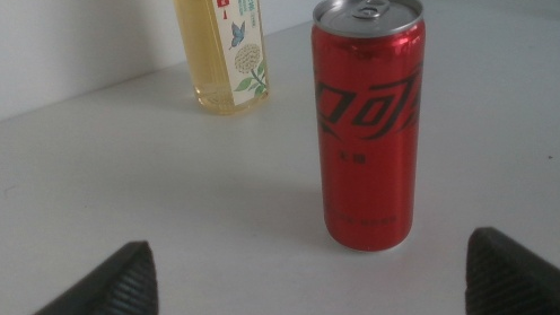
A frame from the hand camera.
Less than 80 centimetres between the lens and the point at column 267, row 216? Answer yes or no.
Yes.
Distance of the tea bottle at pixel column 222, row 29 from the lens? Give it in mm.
Around 416 millimetres.
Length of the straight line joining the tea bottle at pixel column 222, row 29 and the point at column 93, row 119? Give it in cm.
Around 15.4 centimetres.
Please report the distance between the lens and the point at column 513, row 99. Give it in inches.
Around 16.9 inches.
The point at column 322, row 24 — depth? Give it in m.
Around 0.232 metres.
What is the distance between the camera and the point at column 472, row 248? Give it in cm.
Around 11.4 centimetres.
